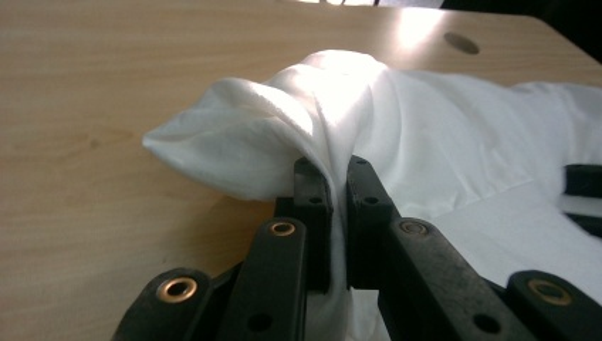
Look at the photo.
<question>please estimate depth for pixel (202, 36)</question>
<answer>28 centimetres.</answer>
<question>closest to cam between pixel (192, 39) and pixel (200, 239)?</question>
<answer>Pixel (200, 239).</answer>
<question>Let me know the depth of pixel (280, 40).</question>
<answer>31 centimetres.</answer>
